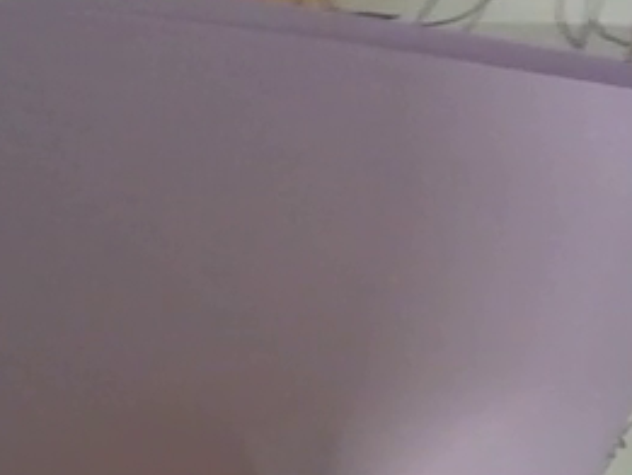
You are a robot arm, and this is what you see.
* **Distance (the point at <306, 42>, the sheet at <269, 236>):** 16 millimetres.
* **Distance (the point at <437, 296>, the point at <115, 415>):** 33 millimetres.
* **Distance (the point at <604, 90>, the point at <546, 415>):** 48 millimetres.
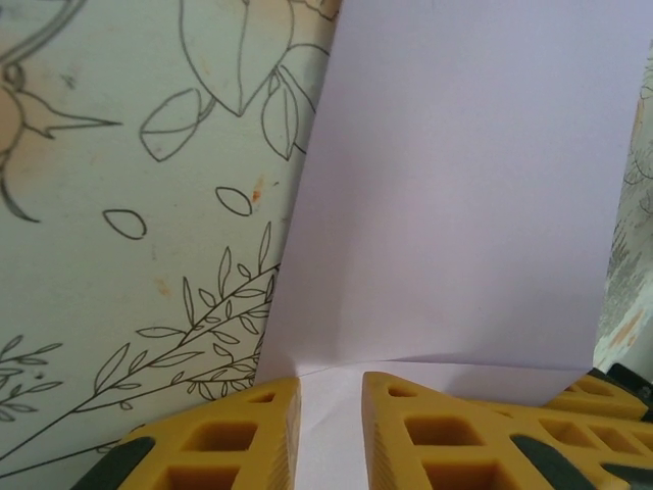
* **Distance (the point at <284, 356>, the sheet at <459, 184>):** 54 millimetres.
* **Distance (the point at <417, 223>, the point at <328, 438>):** 63 millimetres.
* **Distance (the point at <103, 377>, the point at <513, 92>):** 96 millimetres.
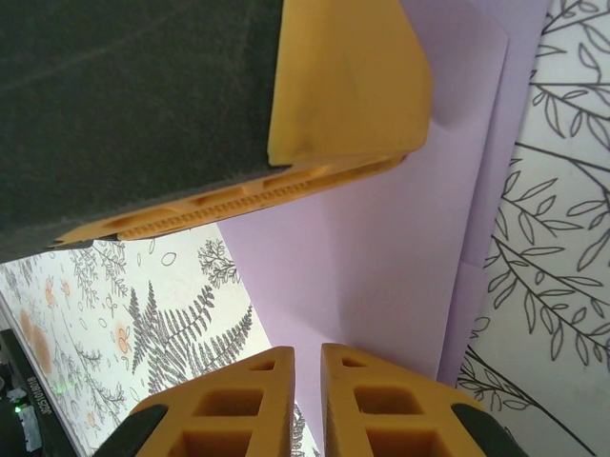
* **Distance (the folded lavender paper at <381, 248>, the point at <480, 395>):** 39 millimetres.
* **Distance (the point at <301, 304>, the point at <23, 396>):** 338 millimetres.
* **Distance (the point at <470, 106>, the point at <185, 412>):** 77 millimetres.
